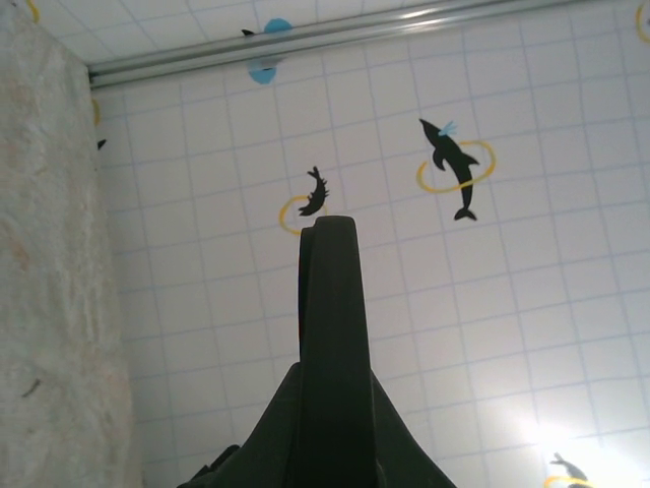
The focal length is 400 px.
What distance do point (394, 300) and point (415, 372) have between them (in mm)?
123

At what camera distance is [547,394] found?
0.648 meters

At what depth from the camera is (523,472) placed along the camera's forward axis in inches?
25.33

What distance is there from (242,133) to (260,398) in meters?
0.440

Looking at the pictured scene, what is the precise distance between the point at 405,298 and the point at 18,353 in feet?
1.684

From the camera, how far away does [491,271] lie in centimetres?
65.8

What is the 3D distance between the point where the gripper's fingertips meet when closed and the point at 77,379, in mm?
493

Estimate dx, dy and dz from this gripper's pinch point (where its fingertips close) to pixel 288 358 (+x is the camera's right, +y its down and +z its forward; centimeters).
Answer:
(-5.9, 15.1, 55.6)

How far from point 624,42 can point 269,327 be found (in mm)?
768

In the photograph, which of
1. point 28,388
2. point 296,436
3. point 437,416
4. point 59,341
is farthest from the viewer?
point 437,416

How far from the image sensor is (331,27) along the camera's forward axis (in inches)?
25.63

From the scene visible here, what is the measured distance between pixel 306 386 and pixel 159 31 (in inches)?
26.83

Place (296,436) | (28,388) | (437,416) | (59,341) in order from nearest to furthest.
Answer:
1. (296,436)
2. (28,388)
3. (59,341)
4. (437,416)

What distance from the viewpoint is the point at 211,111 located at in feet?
2.210

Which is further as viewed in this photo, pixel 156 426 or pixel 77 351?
pixel 156 426

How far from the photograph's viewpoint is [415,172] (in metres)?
0.666

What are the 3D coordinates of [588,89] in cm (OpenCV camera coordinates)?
(44.9, -26.4, 66.8)

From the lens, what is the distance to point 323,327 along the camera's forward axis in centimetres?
7.6

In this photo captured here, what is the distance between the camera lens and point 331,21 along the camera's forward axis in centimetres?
64.9

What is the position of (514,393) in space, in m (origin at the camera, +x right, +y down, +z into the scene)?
(0.313, 0.243, 0.649)

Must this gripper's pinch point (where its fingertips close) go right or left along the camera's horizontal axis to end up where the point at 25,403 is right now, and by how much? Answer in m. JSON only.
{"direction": "left", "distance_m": 0.296}

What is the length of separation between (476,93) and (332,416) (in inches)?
28.24

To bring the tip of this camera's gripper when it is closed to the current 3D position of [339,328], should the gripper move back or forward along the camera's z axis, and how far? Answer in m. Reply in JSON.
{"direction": "back", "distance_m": 0.020}

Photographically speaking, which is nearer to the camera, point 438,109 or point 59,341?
point 59,341

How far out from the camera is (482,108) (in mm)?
669

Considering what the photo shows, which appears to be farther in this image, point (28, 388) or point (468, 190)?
point (468, 190)

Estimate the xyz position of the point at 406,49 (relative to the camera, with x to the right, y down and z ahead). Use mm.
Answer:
(141, -335, 674)
